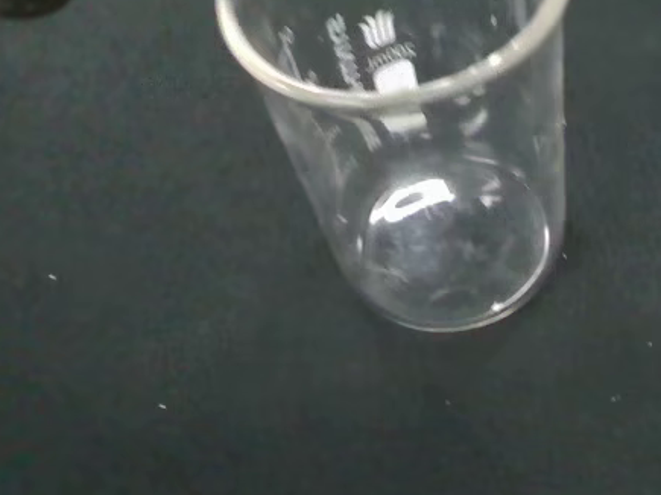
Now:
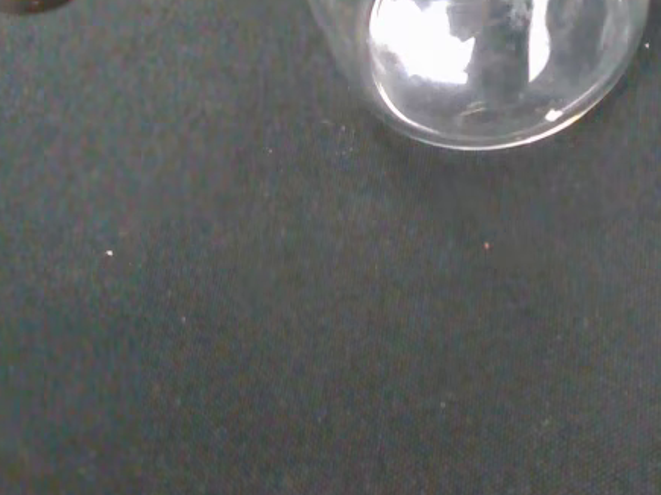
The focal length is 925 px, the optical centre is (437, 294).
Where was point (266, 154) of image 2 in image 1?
[283, 331]
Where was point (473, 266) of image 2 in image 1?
[437, 417]
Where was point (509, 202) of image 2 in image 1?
[464, 370]
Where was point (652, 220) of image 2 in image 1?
[567, 385]
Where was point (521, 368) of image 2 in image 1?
[473, 494]
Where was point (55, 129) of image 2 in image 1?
[121, 311]
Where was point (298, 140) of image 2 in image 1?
[307, 321]
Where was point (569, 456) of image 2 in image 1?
out of view
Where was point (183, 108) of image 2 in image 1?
[220, 296]
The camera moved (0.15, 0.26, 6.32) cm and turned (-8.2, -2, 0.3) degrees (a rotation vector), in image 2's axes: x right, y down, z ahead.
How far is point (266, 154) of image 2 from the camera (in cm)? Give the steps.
In image 1: (283, 331)
Lens distortion: small
Without the rotation = (283, 331) rotated by (8.2, 2, -0.3) degrees = (315, 199)
Shift in x = 315 - 266 = 49 px
Pixels from centre = 315 - 437 = -122 px
Depth = (focal length × move right - pixels from centre × move ahead) / shift = (925 × 0.15 - (-122) × 6.32) / 49 = (138.75 - (-771.04)) / 49 = 909.79 / 49 = 18.6 cm
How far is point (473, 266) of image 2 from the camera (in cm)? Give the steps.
In image 1: (437, 417)
Lens distortion: small
Without the rotation = (437, 417) rotated by (8.2, 2, -0.3) degrees = (470, 284)
Shift in y = 284 - 266 = 18 px
Pixels from centre = 284 - 294 = -10 px
Depth = (focal length × move down - pixels from centre × move ahead) / shift = (925 × 0.26 - (-10) × 6.32) / 18 = (240.5 - (-63.2)) / 18 = 303.7 / 18 = 16.9 cm
